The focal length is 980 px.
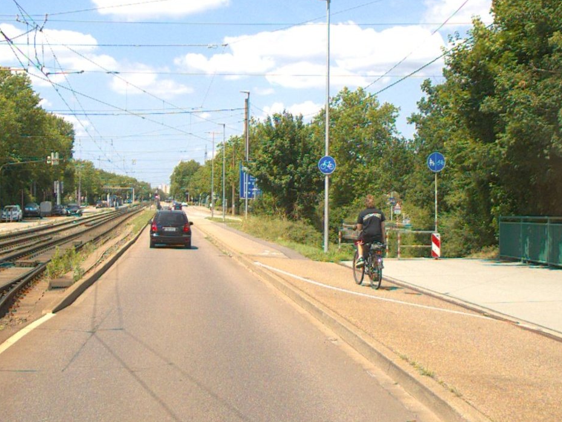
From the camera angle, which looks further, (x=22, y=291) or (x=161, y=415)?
(x=22, y=291)

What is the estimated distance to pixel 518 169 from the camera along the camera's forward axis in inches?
1175

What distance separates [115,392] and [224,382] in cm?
105

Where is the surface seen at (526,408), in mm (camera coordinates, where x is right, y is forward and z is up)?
(1763, 7172, -1360)

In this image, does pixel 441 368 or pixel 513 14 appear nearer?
pixel 441 368

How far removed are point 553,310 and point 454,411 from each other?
8576mm

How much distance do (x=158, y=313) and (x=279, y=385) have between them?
250 inches

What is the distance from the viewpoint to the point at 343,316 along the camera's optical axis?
13.2 meters

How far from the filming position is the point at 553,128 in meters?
25.1

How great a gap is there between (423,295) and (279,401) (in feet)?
34.8

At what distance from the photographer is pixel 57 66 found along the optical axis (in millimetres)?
29886

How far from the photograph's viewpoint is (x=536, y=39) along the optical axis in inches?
1064

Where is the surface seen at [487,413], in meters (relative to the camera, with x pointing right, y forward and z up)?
(1.46, 7.03, -1.36)

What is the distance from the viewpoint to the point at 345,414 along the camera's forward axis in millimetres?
7426

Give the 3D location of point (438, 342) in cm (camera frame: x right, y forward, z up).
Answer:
(173, 1092, -138)

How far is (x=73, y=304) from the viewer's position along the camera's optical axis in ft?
52.1

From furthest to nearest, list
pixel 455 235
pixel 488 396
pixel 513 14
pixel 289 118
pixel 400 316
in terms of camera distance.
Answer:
pixel 289 118, pixel 455 235, pixel 513 14, pixel 400 316, pixel 488 396

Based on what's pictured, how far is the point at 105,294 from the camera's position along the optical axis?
18038 millimetres

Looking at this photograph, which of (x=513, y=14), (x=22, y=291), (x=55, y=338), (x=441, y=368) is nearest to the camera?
(x=441, y=368)

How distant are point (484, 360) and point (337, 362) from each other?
4.72 ft

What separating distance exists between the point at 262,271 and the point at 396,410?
1731 centimetres

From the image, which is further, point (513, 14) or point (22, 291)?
point (513, 14)

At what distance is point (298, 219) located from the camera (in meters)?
50.5
